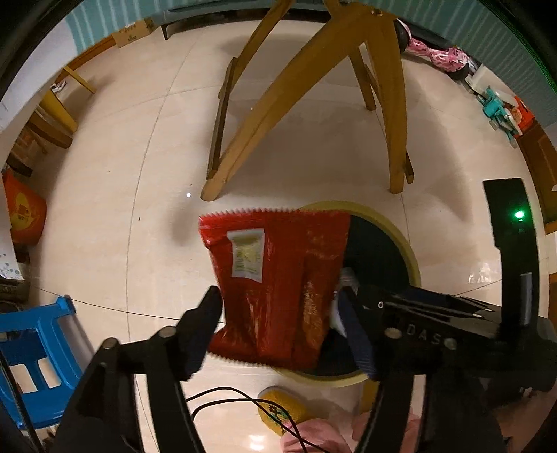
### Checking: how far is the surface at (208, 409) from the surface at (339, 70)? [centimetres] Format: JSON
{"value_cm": 122.9}

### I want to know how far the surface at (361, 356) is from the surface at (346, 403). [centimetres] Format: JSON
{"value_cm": 52.5}

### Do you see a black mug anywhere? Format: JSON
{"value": false}

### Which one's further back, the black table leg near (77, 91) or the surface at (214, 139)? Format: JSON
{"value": null}

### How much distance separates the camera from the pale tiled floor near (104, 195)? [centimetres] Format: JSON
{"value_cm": 52.3}

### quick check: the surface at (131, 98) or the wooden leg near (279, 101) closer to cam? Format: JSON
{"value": "wooden leg near (279, 101)"}

